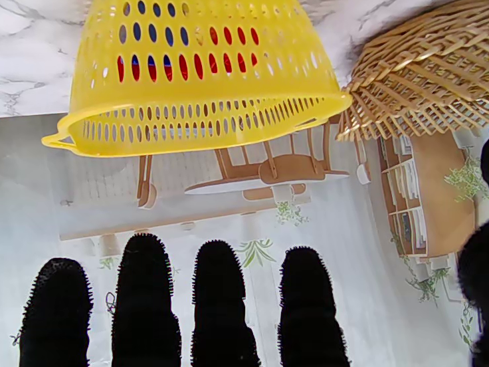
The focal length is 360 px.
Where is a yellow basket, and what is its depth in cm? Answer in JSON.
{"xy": [203, 76], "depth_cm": 16.2}
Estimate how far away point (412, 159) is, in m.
0.988
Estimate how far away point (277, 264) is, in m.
0.727
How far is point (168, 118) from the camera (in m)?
0.303
